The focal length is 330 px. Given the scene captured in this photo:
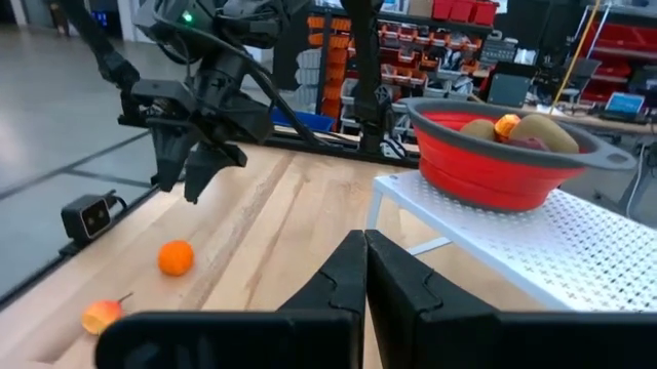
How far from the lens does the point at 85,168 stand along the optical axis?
2258 mm

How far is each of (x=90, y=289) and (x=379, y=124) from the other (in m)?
0.615

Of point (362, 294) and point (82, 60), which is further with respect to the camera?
point (82, 60)

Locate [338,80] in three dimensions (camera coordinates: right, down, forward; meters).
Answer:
(0.066, -0.843, 2.645)

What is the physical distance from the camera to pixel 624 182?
10.819 ft

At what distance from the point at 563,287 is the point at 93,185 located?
2491mm

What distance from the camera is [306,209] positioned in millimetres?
572

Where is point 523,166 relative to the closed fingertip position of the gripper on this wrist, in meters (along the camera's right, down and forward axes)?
(0.158, -0.035, 0.178)

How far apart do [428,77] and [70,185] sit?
2.414 m

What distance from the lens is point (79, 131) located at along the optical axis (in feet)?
9.193

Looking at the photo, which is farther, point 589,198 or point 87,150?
point 589,198

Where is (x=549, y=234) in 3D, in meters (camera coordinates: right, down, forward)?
(0.214, 0.047, 0.319)

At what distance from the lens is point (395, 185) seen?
380 mm

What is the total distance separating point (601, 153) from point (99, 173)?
264.7 centimetres

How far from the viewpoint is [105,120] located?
3.128 metres

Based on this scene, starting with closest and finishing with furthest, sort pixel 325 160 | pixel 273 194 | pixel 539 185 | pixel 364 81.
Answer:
pixel 539 185 < pixel 273 194 < pixel 364 81 < pixel 325 160

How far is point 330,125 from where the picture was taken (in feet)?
8.424

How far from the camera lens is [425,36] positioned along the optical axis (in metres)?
2.134

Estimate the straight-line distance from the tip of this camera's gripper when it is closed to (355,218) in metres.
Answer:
0.457

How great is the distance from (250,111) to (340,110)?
7.102ft

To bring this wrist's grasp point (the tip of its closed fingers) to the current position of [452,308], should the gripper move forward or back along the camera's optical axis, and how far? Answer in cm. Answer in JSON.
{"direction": "back", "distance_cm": 5.1}

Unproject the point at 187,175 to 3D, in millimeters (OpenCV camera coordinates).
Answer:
(-179, -13, 413)

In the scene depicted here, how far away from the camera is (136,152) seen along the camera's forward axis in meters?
2.596

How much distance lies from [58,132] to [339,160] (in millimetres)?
3021

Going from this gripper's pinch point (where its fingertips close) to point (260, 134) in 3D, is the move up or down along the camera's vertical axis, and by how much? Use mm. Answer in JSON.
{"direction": "up", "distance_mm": 80}

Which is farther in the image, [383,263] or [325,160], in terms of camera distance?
[325,160]

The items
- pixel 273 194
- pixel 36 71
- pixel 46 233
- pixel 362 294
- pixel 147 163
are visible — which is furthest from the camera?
pixel 36 71
